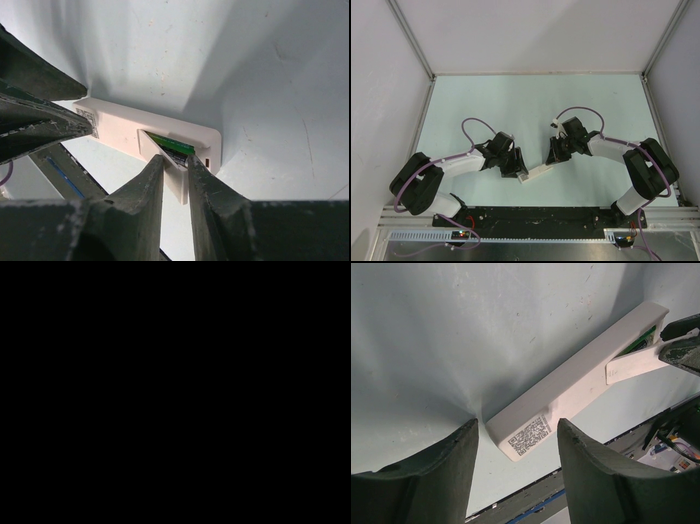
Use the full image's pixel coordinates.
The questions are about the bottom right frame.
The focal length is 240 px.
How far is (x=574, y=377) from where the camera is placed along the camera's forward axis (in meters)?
0.151

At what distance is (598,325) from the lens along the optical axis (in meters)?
0.163

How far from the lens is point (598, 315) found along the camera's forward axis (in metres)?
0.156

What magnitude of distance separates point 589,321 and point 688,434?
1.193 ft

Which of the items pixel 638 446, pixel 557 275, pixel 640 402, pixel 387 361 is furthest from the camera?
pixel 638 446

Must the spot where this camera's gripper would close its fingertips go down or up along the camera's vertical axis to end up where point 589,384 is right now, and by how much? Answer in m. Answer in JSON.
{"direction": "up", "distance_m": 0.025}

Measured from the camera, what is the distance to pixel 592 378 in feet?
0.514

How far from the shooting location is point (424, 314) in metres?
0.096

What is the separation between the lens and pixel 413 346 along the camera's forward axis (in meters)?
0.101

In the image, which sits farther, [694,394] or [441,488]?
[694,394]

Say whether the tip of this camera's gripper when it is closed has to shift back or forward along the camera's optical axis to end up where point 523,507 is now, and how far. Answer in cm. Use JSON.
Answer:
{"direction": "forward", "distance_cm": 12.6}

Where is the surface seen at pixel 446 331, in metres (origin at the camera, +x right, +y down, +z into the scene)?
(-0.036, -0.028, 0.106)

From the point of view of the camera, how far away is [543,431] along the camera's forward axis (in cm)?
15.9

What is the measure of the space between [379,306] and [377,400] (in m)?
0.043

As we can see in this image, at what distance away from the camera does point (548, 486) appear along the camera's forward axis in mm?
280

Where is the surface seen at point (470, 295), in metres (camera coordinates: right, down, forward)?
(-0.024, -0.043, 0.102)

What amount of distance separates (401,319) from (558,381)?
3.77 inches

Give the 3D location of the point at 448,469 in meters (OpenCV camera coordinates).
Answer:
(-0.028, 0.027, 0.084)

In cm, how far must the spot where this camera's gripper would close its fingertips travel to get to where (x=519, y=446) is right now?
1.7

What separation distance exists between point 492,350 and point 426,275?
48mm

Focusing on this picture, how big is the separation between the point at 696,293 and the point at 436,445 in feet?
0.819

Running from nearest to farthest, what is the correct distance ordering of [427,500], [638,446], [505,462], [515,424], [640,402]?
[427,500]
[515,424]
[505,462]
[640,402]
[638,446]

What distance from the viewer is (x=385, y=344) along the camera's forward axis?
0.310 ft

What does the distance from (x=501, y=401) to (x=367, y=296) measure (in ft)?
0.300

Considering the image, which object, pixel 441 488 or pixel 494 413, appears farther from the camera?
pixel 494 413

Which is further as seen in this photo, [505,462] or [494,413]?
[505,462]

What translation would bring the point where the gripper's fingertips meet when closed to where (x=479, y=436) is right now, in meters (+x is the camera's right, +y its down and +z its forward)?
(-0.026, 0.010, 0.011)
